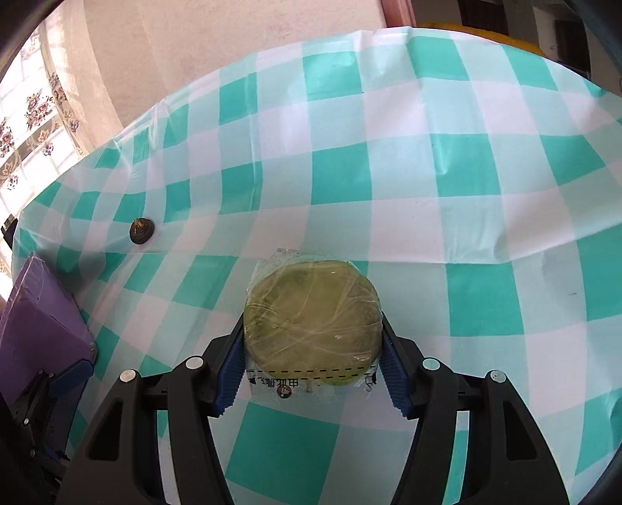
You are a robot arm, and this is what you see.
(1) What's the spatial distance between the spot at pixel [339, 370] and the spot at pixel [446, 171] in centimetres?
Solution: 17 centimetres
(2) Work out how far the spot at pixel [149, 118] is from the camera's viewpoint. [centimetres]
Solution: 29 centimetres
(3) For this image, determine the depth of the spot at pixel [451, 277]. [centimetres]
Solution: 15 centimetres
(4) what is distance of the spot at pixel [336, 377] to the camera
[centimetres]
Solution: 9 centimetres
